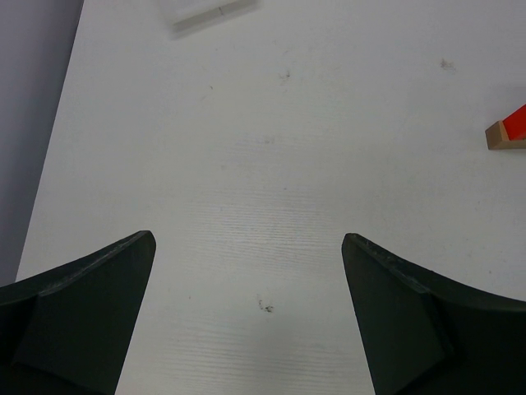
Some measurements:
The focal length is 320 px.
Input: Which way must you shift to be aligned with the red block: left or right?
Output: Right.
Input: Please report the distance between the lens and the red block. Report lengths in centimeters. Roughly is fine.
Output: About 32 cm.
